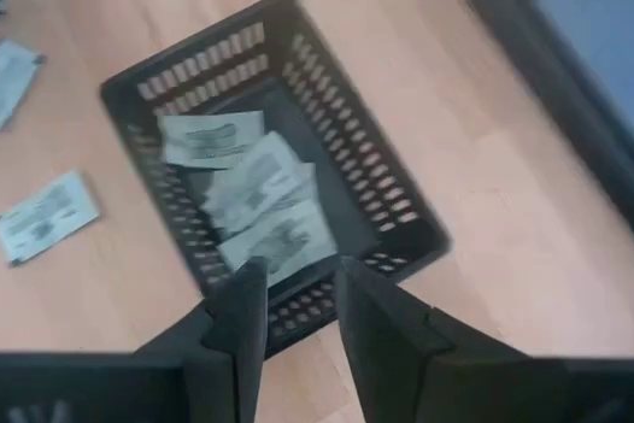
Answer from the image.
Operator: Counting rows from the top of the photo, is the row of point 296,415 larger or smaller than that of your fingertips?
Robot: Larger.
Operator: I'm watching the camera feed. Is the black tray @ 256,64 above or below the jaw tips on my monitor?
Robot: Above.
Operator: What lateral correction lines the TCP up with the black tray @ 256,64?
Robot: Left 1.4 centimetres.
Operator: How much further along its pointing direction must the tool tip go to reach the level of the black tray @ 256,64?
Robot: ~15.6 centimetres.
